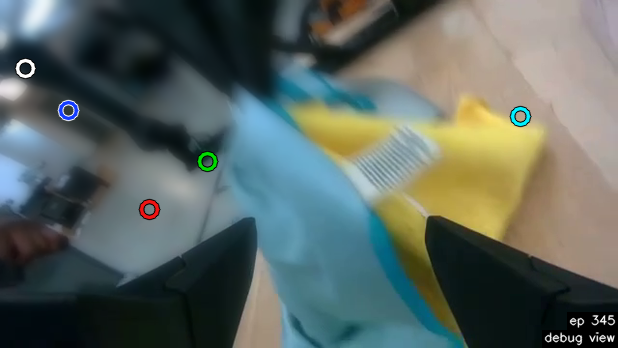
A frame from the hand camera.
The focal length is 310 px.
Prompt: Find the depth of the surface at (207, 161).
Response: Its depth is about 79.8 centimeters.

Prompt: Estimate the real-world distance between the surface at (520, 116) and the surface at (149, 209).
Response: roughly 375.6 centimeters

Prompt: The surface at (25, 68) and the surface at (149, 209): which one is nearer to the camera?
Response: It's the surface at (25, 68).

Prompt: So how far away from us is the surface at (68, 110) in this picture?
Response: It's about 490.1 centimeters away.

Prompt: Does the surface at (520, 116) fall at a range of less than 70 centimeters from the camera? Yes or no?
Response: Yes

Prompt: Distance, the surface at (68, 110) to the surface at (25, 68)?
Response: Just about 552.6 centimeters.

